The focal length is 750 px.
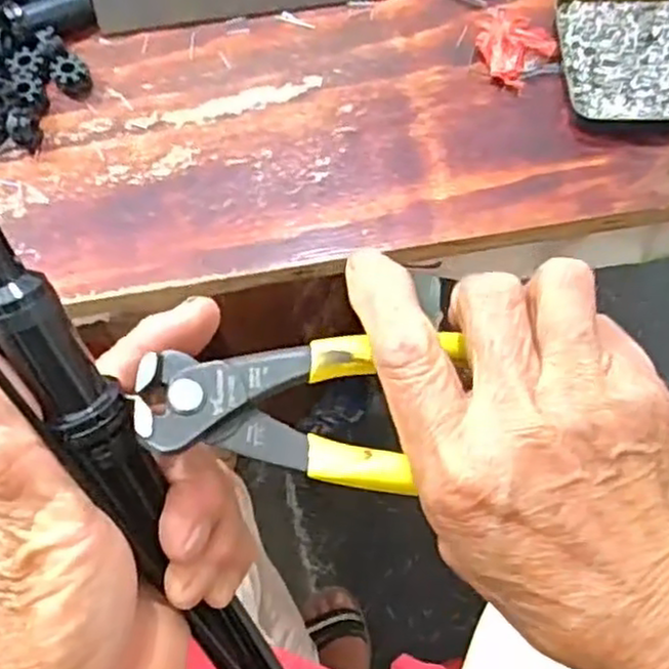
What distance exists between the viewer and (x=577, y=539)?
199 millimetres

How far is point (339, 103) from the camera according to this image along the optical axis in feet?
1.400

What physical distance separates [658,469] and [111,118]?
34.5 centimetres

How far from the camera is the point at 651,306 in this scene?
120.2 centimetres

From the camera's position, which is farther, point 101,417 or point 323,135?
point 323,135

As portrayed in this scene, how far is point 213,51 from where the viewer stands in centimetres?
44.8

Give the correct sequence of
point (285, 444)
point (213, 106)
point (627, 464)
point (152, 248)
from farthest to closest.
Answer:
point (213, 106) → point (152, 248) → point (285, 444) → point (627, 464)

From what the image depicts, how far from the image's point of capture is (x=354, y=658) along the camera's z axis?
2.579 ft

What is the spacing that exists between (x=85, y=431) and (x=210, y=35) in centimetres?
31.1

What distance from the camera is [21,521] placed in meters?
0.209

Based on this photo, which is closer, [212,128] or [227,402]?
[227,402]

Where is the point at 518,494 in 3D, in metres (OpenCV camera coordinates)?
(0.051, 0.044, 0.199)

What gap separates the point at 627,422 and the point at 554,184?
0.716 feet

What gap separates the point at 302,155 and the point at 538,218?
0.422 ft

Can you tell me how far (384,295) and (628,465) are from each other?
87 millimetres

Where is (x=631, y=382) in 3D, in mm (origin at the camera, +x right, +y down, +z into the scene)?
(85, 14, 208)

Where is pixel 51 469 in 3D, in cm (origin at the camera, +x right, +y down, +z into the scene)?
(-7.7, 3.7, 20.9)

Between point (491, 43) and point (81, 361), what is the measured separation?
0.317 meters

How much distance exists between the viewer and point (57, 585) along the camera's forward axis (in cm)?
20.7

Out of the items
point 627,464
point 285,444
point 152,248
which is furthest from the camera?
point 152,248

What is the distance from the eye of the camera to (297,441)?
0.756 feet

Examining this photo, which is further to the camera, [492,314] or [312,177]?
[312,177]

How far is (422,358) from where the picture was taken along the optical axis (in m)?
0.215
